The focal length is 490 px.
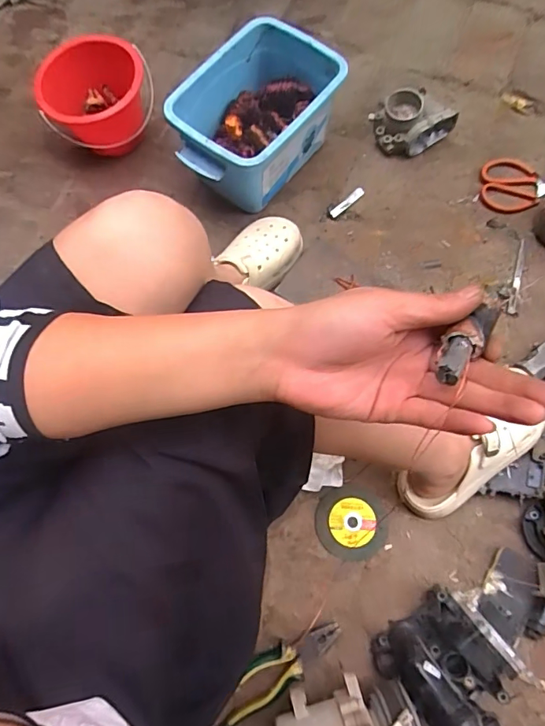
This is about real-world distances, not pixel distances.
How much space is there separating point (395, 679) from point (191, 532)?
16.74 inches

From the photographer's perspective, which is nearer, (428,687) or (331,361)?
(331,361)

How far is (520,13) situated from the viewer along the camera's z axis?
0.899 meters

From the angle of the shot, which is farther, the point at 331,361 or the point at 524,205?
the point at 524,205

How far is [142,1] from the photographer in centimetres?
101.8

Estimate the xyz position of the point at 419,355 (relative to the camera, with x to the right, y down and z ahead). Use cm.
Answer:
(8.8, -0.4, 29.2)

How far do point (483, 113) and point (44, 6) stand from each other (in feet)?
3.054

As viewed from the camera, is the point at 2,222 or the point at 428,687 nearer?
the point at 428,687

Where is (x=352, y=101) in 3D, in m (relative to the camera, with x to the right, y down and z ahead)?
(0.145, -0.475, 0.884)

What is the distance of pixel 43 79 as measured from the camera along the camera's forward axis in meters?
0.832

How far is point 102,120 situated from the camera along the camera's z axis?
0.786 metres

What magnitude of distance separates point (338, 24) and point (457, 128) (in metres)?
0.306

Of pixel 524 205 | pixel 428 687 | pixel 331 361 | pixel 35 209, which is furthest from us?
pixel 35 209

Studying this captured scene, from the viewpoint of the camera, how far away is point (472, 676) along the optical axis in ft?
1.887

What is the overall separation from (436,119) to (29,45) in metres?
0.877

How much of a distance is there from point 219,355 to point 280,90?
27.84 inches

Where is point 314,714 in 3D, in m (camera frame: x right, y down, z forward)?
(0.049, 0.411, 0.570)

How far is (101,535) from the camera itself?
0.338m

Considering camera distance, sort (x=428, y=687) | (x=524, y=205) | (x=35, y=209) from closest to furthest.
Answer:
(x=428, y=687) < (x=524, y=205) < (x=35, y=209)

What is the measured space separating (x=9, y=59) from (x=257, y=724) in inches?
50.45

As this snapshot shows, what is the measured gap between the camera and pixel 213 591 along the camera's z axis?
0.407 meters

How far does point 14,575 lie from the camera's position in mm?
322

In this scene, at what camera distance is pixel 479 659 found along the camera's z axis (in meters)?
0.566
